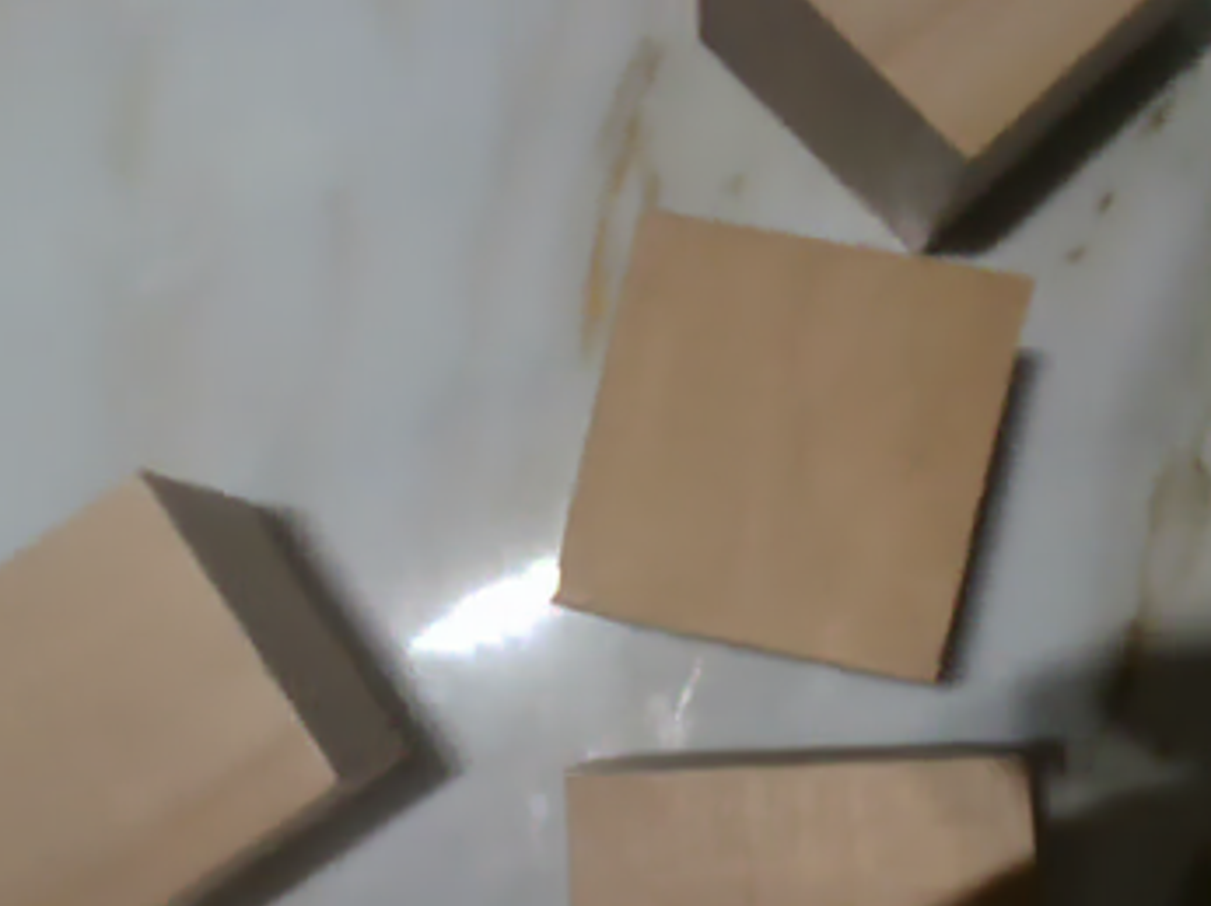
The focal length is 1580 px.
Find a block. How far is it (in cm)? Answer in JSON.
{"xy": [127, 715], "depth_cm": 24.3}
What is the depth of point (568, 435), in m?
0.294
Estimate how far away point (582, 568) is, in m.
0.233
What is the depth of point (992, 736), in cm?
28.1
